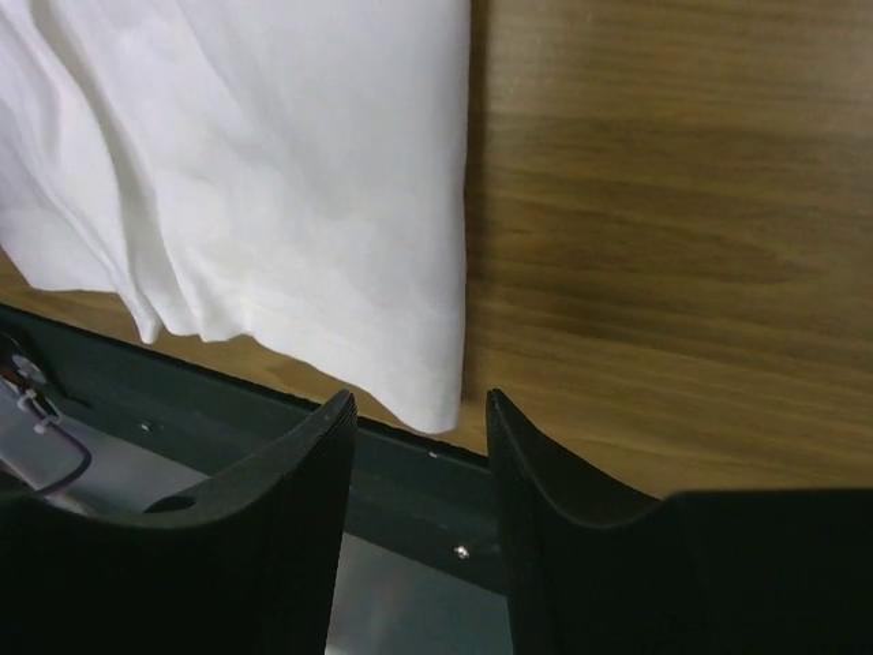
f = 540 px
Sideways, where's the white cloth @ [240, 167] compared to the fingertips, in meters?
left by 0.054
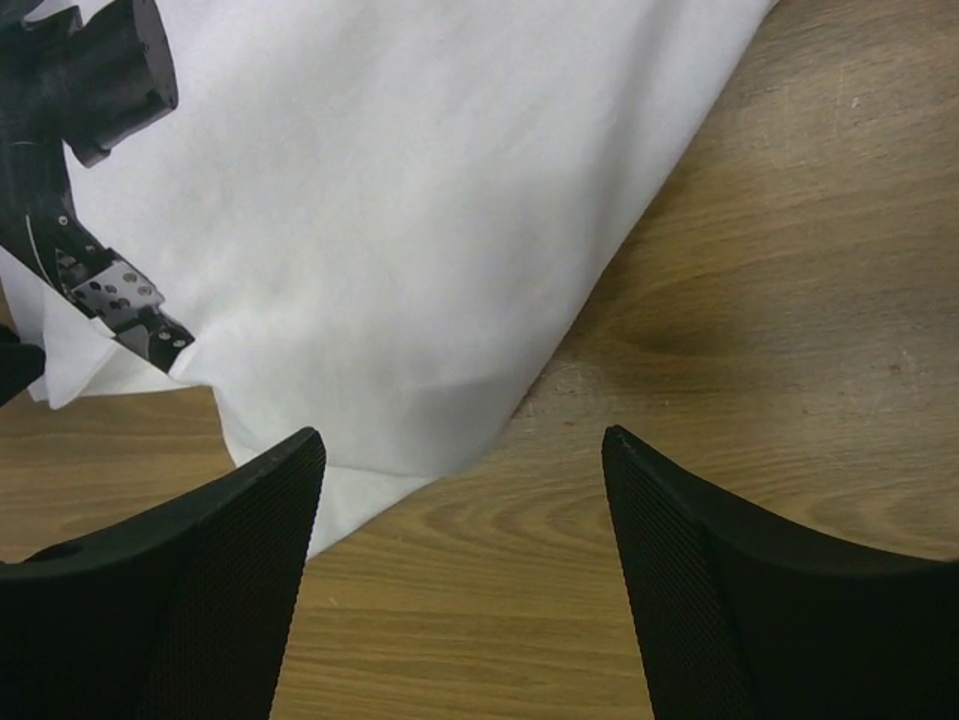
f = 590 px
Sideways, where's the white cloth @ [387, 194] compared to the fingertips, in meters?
left by 0.018
